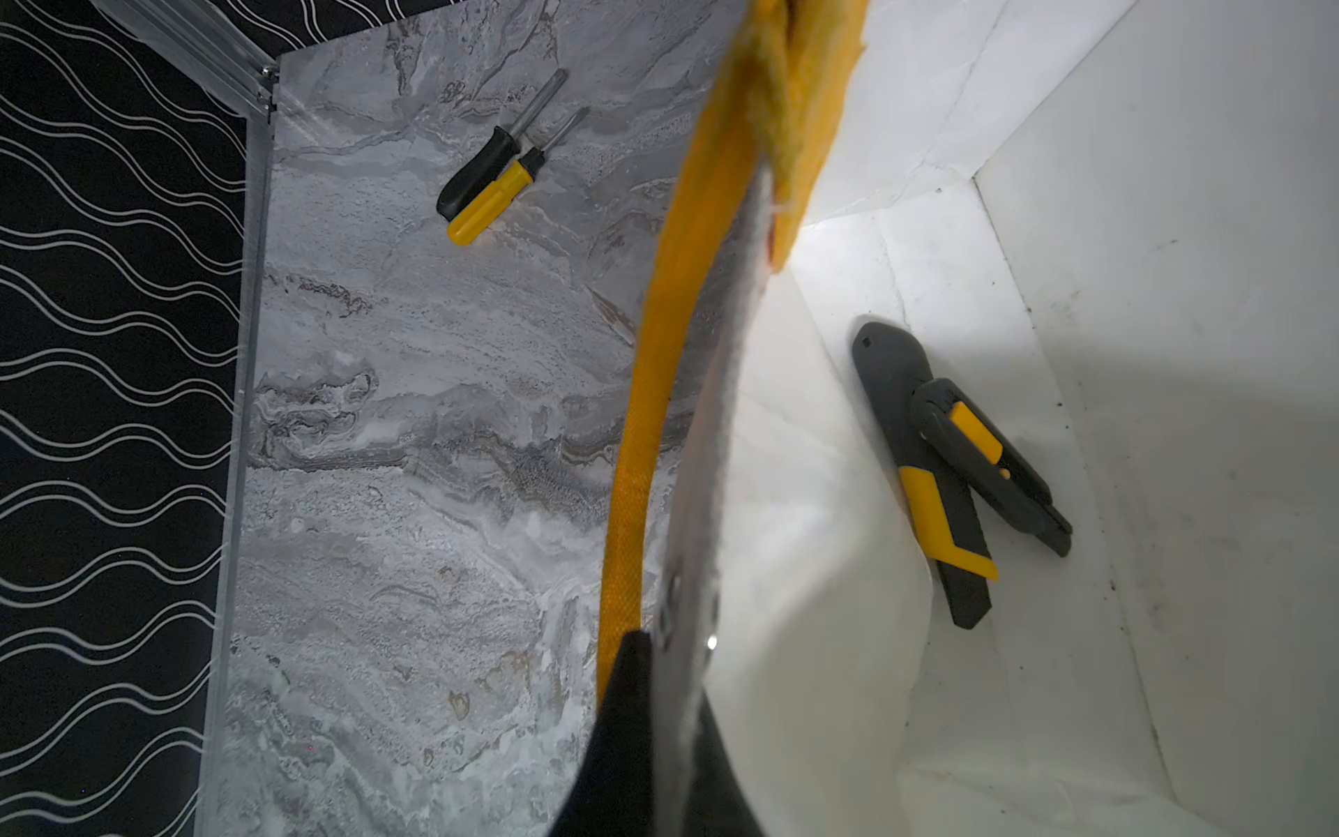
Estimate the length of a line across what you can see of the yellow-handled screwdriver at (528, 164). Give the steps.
Actual size: about 13.9 cm
Edge pixels: (453, 240), (585, 108)
Size in pixels = sqrt((585 - 453)^2 + (240 - 108)^2) = 187 px
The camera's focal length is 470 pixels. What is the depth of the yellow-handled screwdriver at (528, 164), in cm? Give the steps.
Depth = focal length * actual size / size in pixels = 470 * 13.9 / 187 = 34.9 cm
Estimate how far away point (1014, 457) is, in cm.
23.9
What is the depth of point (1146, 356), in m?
0.211
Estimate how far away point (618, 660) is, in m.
0.084
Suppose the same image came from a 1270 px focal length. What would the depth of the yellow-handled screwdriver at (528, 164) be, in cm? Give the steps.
Depth = focal length * actual size / size in pixels = 1270 * 13.9 / 187 = 94.4 cm
